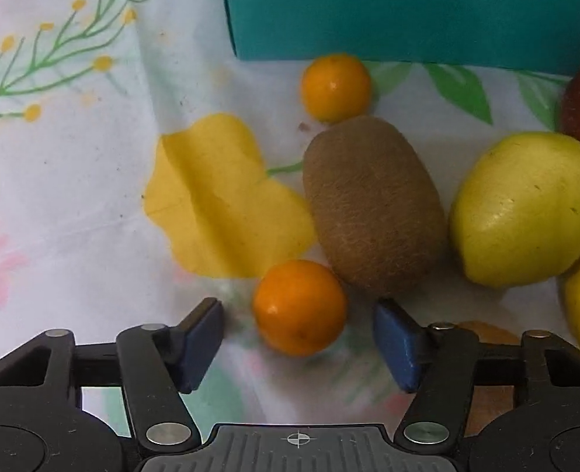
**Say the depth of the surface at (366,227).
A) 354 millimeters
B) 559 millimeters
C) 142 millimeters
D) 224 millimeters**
C)

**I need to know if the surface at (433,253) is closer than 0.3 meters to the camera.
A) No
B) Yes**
B)

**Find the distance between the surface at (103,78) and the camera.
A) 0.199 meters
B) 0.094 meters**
A)

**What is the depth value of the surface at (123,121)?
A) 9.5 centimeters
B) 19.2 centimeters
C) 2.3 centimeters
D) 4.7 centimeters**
B)

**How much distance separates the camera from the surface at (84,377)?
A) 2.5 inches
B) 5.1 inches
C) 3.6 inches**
C)

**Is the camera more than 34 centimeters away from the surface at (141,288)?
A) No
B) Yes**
A)

